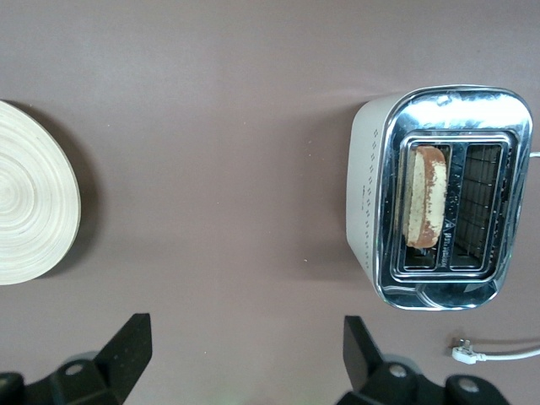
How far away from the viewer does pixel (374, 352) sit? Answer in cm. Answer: 11.6 centimeters, roughly.
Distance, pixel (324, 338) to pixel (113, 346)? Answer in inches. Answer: Around 20.7 inches, point to point.
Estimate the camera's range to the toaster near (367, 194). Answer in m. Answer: It's about 0.388 meters away.
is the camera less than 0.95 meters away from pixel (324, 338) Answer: Yes.
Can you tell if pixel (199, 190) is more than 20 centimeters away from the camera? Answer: Yes.
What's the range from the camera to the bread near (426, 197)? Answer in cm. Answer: Its depth is about 33.7 centimeters.
